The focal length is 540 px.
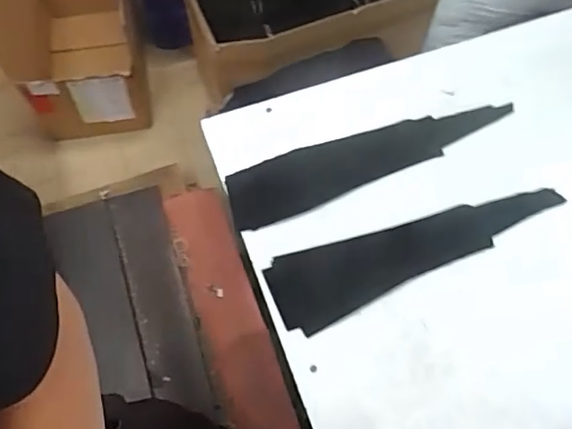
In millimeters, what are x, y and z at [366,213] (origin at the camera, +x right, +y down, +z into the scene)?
(126, -2, 840)

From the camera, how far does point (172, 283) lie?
1.474 meters

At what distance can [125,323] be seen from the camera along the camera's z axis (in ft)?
4.588

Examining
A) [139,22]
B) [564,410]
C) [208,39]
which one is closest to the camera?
[564,410]

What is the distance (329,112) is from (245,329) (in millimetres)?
732

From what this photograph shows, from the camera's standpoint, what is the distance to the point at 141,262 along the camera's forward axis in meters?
1.488

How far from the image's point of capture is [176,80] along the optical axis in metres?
1.839

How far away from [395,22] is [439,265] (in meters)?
0.762

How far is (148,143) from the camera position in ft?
5.712

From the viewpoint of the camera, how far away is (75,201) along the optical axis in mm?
1531

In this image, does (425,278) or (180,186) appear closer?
(425,278)

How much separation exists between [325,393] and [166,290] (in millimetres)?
821

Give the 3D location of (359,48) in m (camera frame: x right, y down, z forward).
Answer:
(0.185, -0.418, 1.360)

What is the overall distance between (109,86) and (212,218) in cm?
47.1

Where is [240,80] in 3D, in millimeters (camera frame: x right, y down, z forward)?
(-114, -333, 1333)

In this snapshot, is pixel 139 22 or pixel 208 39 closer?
pixel 208 39

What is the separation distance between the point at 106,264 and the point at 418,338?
0.980 metres

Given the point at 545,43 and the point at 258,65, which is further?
the point at 258,65

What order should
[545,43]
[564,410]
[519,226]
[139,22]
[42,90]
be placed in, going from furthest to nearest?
[139,22] > [42,90] > [545,43] > [519,226] > [564,410]

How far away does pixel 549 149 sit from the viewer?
0.868 m

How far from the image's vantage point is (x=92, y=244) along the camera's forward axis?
148.7cm

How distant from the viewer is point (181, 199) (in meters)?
1.553

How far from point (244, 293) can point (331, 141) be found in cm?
67.7
